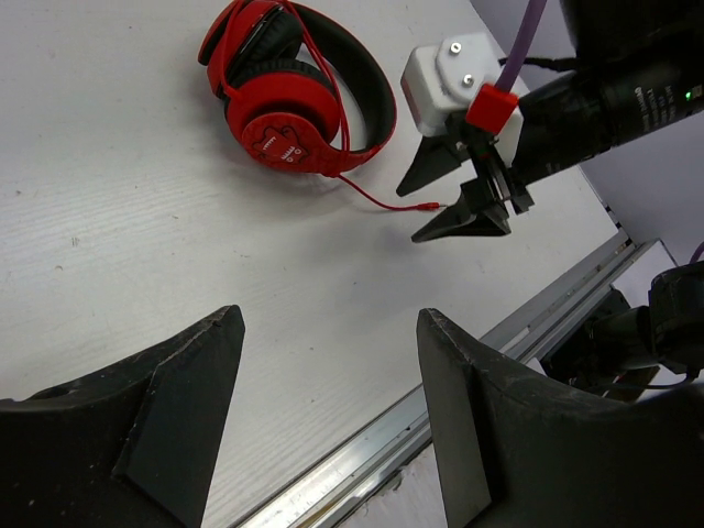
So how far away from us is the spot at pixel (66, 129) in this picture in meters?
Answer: 0.30
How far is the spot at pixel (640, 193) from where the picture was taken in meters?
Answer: 0.65
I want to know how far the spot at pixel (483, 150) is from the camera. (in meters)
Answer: 0.26
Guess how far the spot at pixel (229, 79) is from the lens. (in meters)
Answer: 0.31
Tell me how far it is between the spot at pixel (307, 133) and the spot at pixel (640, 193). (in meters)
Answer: 0.59
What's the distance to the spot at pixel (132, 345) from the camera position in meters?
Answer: 0.27
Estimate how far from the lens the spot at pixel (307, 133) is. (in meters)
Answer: 0.32
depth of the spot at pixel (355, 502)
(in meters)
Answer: 0.30
